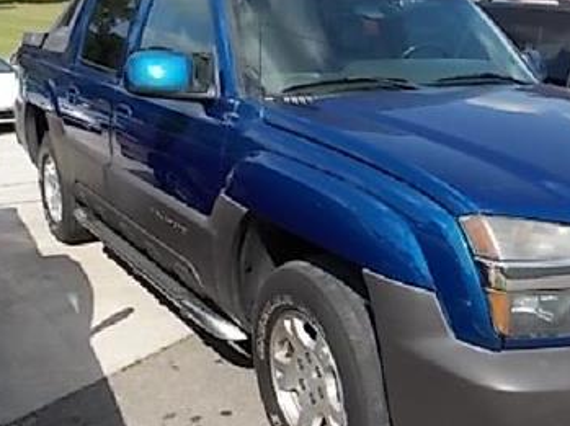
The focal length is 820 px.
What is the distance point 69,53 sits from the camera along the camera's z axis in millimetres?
5277

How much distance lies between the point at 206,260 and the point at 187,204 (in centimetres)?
28

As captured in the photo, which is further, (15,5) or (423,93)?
(15,5)

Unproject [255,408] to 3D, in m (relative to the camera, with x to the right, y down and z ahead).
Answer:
(-0.12, 0.85, 3.61)

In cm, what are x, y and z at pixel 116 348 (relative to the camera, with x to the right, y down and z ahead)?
(-84, 68, 429)

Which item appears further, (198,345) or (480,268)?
(198,345)

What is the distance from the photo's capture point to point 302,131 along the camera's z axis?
9.70ft

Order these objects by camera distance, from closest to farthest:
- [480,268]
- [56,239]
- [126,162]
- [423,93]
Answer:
[480,268]
[423,93]
[126,162]
[56,239]

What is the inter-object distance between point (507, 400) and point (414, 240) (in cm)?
51

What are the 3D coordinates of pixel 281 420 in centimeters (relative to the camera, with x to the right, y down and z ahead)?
(-1, 78, 313)

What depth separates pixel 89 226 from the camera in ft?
17.0

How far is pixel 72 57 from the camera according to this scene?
5.19 meters

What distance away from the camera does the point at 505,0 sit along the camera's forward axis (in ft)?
20.3

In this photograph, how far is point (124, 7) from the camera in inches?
185

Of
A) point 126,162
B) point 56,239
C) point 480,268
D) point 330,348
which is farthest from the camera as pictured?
point 56,239

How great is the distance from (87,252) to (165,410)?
2.37 metres

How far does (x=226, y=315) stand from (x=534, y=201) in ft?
5.52

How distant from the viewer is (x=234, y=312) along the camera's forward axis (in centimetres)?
344

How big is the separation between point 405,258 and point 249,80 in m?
1.29

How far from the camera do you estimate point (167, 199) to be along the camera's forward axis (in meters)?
3.82

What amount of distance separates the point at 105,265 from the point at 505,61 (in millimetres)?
2951

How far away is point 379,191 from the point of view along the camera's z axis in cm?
250

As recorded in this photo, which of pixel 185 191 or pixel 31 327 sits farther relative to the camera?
pixel 31 327
